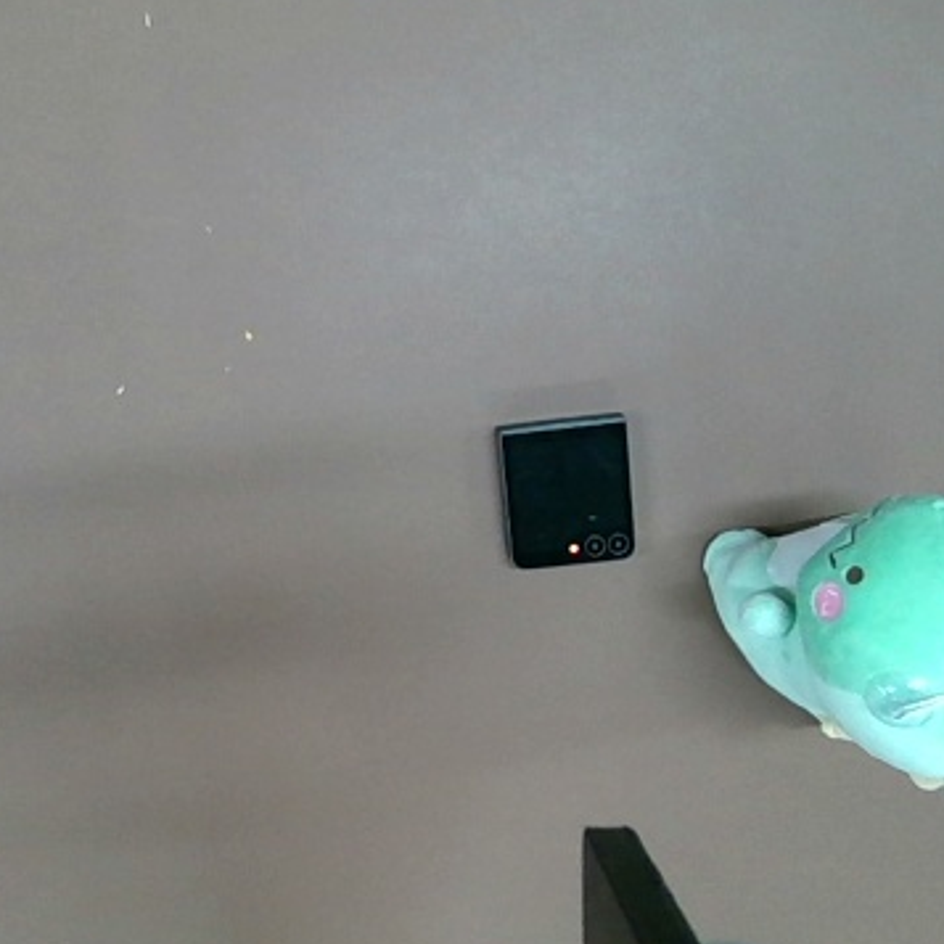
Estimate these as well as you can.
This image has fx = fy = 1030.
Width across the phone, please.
7.1 centimeters
